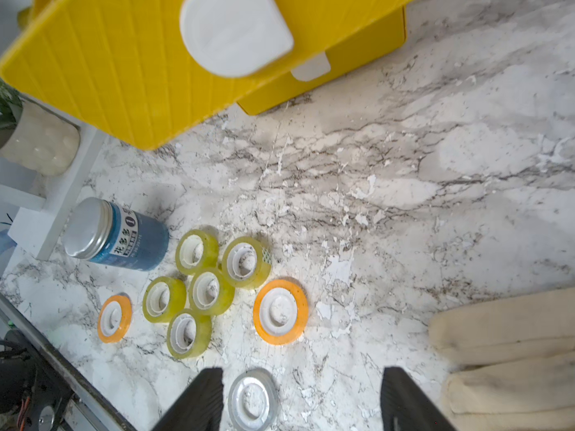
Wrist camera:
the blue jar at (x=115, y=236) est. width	2.4 inches
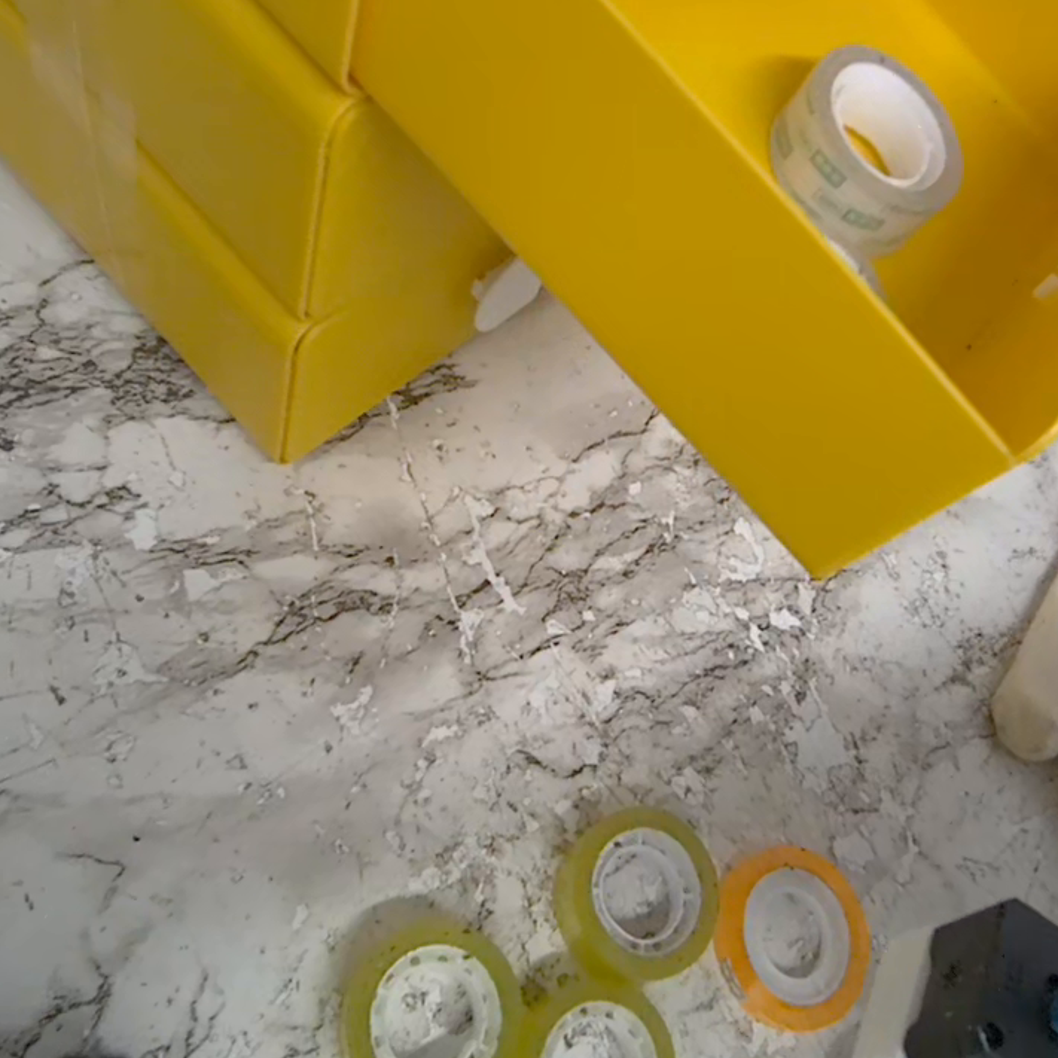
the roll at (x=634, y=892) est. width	2.0 inches
